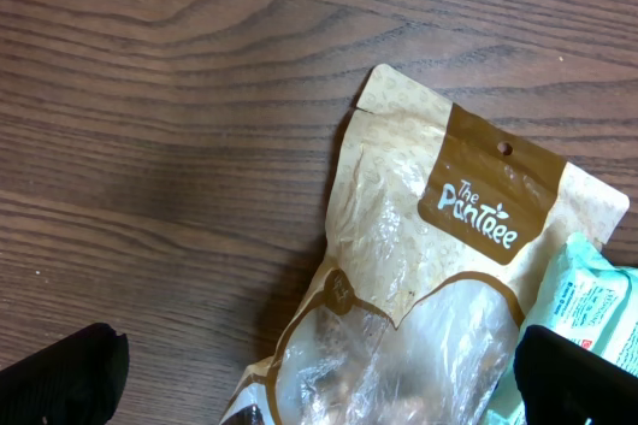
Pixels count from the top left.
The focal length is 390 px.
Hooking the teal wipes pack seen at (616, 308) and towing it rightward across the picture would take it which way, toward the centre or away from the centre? Away from the centre.
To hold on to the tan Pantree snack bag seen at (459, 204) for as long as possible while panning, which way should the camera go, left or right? Right.
